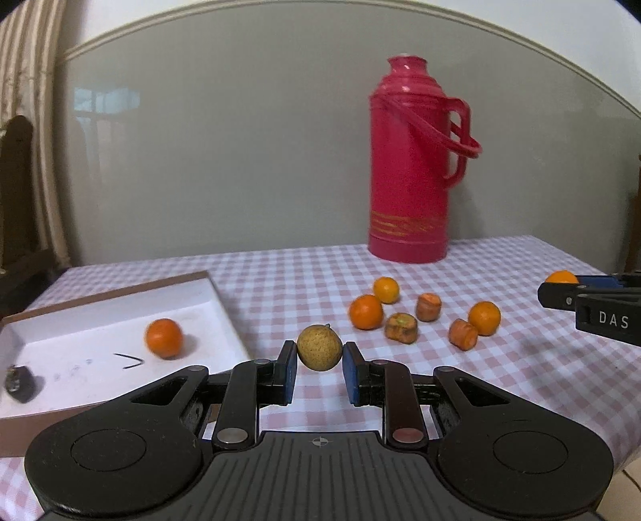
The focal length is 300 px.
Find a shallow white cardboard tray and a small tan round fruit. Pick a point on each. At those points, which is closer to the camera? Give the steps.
Shallow white cardboard tray: at (67, 342), depth ≈ 27.5 cm
Small tan round fruit: at (319, 344), depth ≈ 14.3 cm
Comparison: 14.3 < 27.5
Closer to the camera: small tan round fruit
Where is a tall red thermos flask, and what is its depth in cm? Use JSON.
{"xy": [412, 127], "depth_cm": 41.1}
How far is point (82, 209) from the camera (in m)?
0.54
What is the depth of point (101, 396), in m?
0.21
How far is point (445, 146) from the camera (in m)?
0.38
